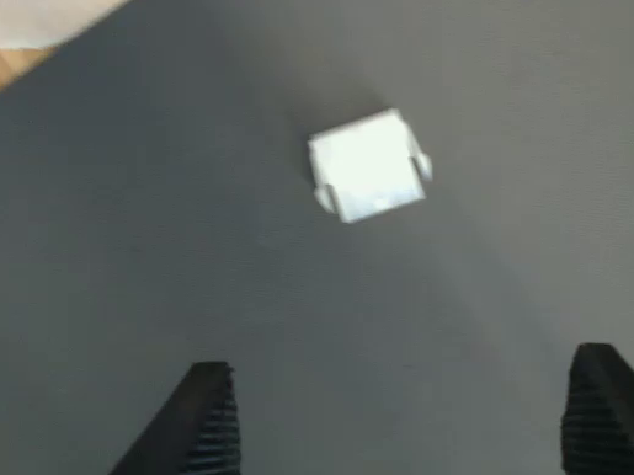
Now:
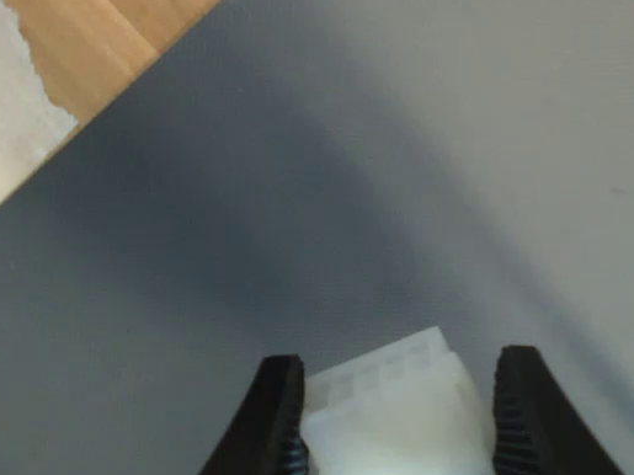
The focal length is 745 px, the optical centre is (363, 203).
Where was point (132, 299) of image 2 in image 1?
[208, 82]
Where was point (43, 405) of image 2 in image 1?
[128, 153]
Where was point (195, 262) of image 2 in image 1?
[257, 61]
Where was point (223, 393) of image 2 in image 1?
[259, 164]
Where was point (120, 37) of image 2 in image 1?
out of view
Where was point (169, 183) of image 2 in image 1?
out of view
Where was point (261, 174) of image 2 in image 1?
[314, 2]
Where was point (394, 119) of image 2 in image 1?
out of view
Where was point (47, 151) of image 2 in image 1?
out of view
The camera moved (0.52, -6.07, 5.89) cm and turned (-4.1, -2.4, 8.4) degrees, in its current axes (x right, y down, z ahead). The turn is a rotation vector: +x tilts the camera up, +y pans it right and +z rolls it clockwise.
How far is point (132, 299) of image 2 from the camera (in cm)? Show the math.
Same point in image 1: (208, 82)
Lens distortion: small
Corrected for the turn = (208, 82) rotated by (4.1, 2.4, -8.4) degrees = (218, 50)
Shift in y = 50 - 299 = -249 px
Pixels from centre = 50 - 203 = -153 px
Depth = (focal length * move down - pixels from centre * move ahead) / shift = (745 * (-6.07) - (-153) * 5.89) / (-249) = (-4522.15 - (-901.17)) / (-249) = -3620.98 / (-249) = 14.5 cm
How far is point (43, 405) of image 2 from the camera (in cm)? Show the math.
Same point in image 1: (128, 153)
Lens distortion: small
Corrected for the turn = (128, 153) rotated by (4.1, 2.4, -8.4) degrees = (152, 133)
Shift in y = 133 - 405 = -272 px
Pixels from centre = 133 - 203 = -70 px
Depth = (focal length * move down - pixels from centre * move ahead) / shift = (745 * (-6.07) - (-70) * 5.89) / (-272) = (-4522.15 - (-412.3)) / (-272) = -4109.85 / (-272) = 15.1 cm
